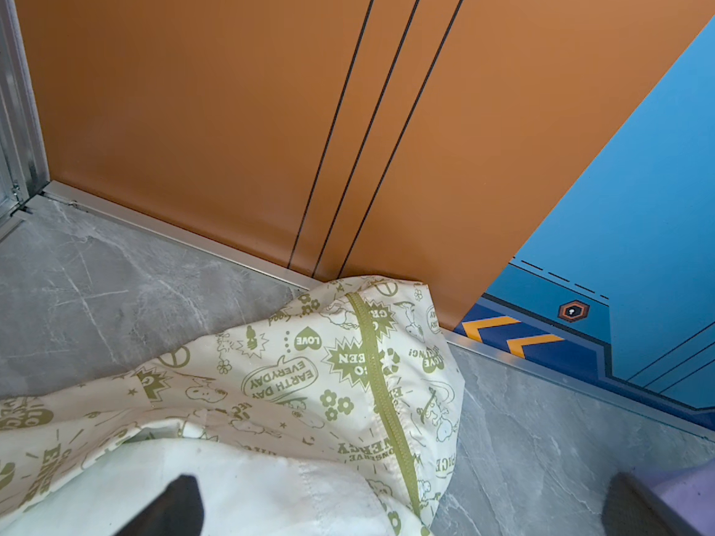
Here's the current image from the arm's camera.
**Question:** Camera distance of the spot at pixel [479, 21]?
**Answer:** 364 mm

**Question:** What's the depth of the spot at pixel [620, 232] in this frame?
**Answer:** 480 mm

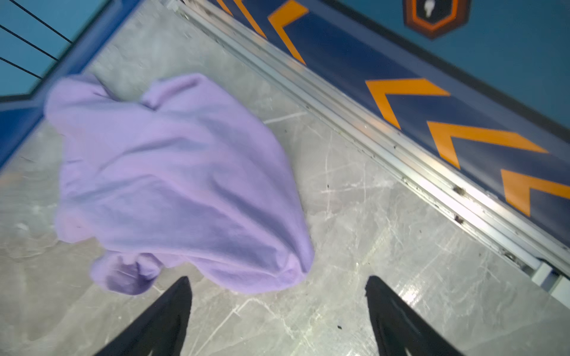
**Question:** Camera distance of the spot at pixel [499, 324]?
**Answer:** 185 mm

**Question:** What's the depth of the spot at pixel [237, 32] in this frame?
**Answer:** 350 mm

